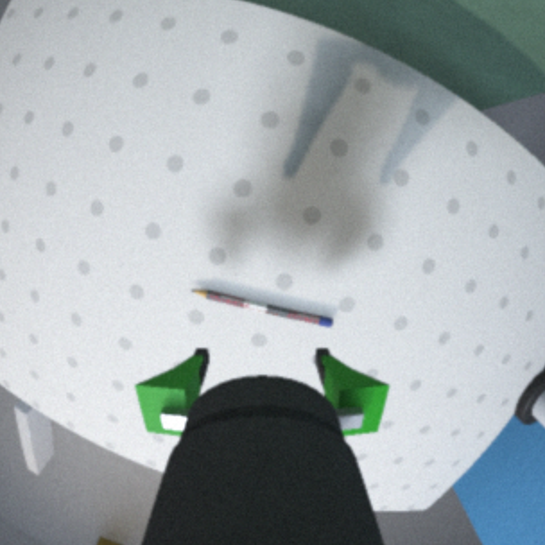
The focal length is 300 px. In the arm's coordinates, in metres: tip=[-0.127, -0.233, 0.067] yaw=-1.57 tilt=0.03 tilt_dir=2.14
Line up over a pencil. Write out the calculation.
Pencil: at (266, 309)
Going straight down, the gripper lands at: (263, 312)
Offset right in the picture ≈ 0.001 m
Offset up in the picture ≈ 0.003 m
Picture right, in the arm's axes = (cos(yaw), sin(yaw)) = (cos(-1.57), sin(-1.57)) = (0.001, -1.000)
Picture up, in the arm's axes = (-sin(yaw), cos(yaw)) = (1.000, 0.001)
Move = offset right · picture right + offset up · picture up = 0.001 · (0.001, -1.000) + 0.003 · (1.000, 0.001) = (0.003, -0.001) m
New position = tip + move = (-0.127, -0.233) + (0.003, -0.001) = (-0.124, -0.234) m
Distance to move = √(0.003² + (-0.001)²) = 0.003 m
Lined up before the move (within 0.02 m)? 0.003 < 0.02, so yes
